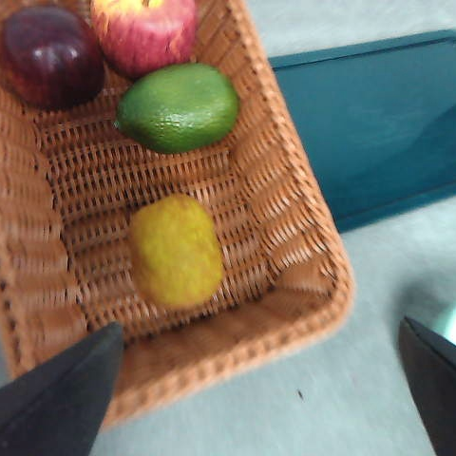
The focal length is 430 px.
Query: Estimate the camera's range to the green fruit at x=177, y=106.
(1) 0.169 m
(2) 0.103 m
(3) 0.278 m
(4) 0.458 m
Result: (3)
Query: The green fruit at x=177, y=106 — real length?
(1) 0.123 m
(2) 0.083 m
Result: (2)
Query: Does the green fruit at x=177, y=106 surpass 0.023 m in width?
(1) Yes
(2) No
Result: (1)
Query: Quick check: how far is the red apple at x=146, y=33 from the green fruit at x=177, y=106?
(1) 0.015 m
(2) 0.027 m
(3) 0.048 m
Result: (3)
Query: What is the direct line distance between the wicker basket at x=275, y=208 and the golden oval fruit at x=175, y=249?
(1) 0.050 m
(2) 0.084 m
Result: (2)
